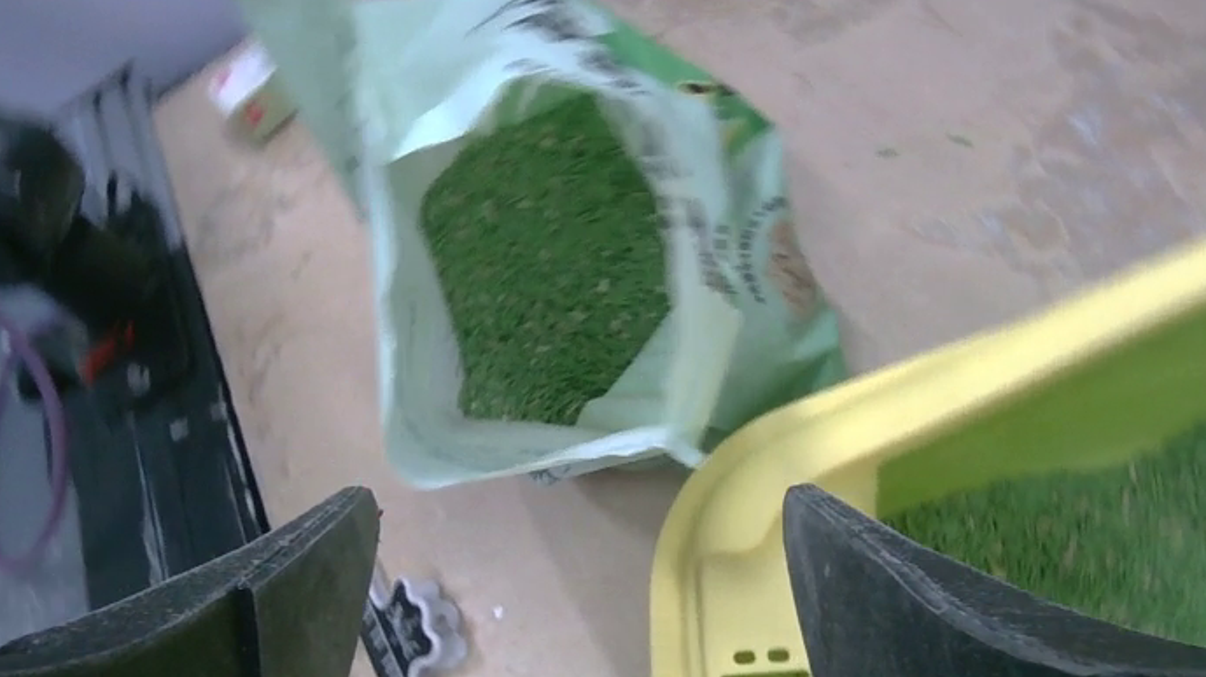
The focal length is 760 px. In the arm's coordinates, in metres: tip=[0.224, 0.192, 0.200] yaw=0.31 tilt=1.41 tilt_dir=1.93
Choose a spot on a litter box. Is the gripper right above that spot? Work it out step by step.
Litter box: pixel (1094, 389)
Going straight down, the gripper lands at: (676, 626)
Error right in the image ~ 0.150 m
Error up in the image ~ 0.080 m
Image right, in the arm's axes = (cos(yaw), sin(yaw)) = (cos(0.31), sin(0.31)) = (0.952, 0.305)
Image up, in the arm's axes = (-sin(yaw), cos(yaw)) = (-0.305, 0.952)
Move = error right * image right + error up * image up = 0.150 * (0.952, 0.305) + 0.080 * (-0.305, 0.952) = (0.118, 0.122) m
New position = tip + move = (0.224, 0.192) + (0.118, 0.122) = (0.342, 0.314) m
Length of the move = sqrt(0.118**2 + 0.122**2) = 0.170 m
Lined up (within 0.02 m)? 0.170 >= 0.02, so no
